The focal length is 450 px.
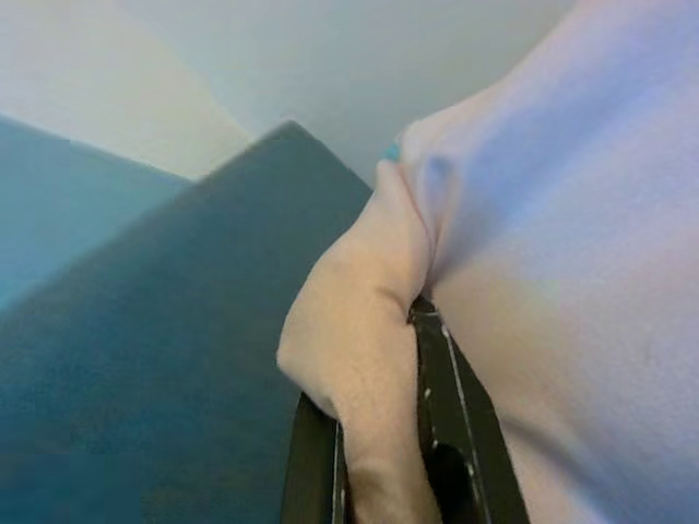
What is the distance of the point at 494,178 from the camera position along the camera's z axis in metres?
0.095

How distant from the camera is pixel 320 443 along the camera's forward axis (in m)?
0.067

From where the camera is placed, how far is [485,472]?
63 millimetres

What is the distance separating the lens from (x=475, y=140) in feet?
0.308

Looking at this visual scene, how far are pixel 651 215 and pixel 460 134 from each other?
40mm

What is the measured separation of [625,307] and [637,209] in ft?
0.066

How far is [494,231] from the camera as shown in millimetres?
97

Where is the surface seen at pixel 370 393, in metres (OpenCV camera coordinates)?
(0.003, 0.021, 0.069)

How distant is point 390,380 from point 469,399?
0.043 ft

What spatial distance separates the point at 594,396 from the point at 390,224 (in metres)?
0.050

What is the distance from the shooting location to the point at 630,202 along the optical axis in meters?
0.085

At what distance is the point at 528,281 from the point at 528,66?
0.141 ft

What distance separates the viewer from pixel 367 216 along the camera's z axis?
0.328ft

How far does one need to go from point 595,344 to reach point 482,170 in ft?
0.134

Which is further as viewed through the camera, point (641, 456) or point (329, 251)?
point (329, 251)

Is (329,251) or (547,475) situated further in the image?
(329,251)

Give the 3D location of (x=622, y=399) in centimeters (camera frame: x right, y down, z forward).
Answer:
(4.3, 2.2, 7.2)

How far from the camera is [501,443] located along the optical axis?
67mm

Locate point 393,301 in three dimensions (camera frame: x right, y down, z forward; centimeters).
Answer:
(0.8, 0.8, 8.5)

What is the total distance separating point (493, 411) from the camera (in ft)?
0.235

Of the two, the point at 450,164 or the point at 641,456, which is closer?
the point at 641,456
